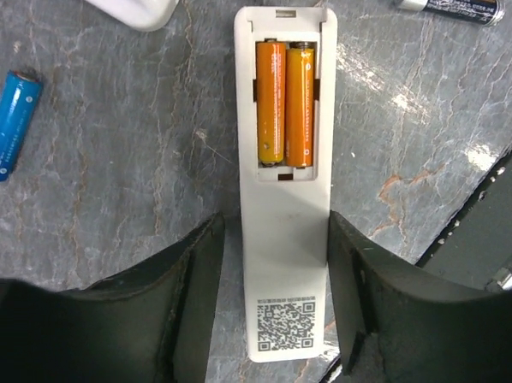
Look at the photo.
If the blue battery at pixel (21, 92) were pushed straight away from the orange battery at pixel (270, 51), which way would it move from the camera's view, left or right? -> left
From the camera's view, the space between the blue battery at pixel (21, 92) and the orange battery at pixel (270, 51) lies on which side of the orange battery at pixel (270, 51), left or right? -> left
